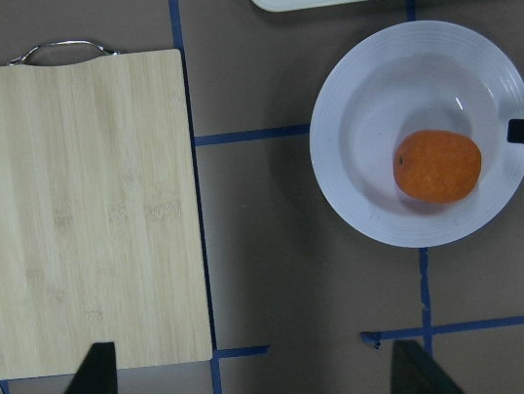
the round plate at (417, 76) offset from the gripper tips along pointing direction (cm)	31.7
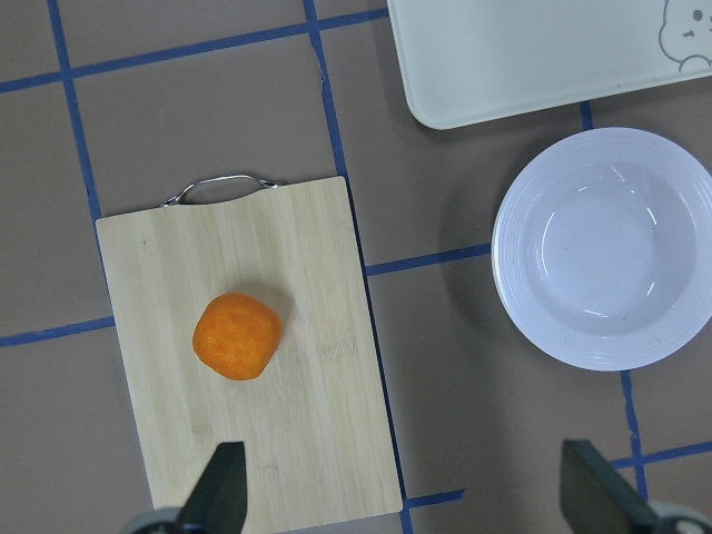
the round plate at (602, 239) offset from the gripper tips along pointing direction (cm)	34.8
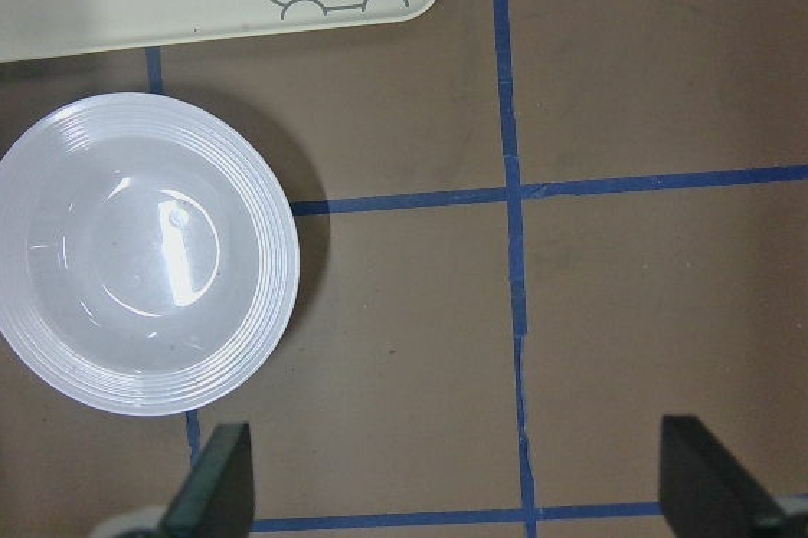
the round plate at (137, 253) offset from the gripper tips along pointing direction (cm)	32.0
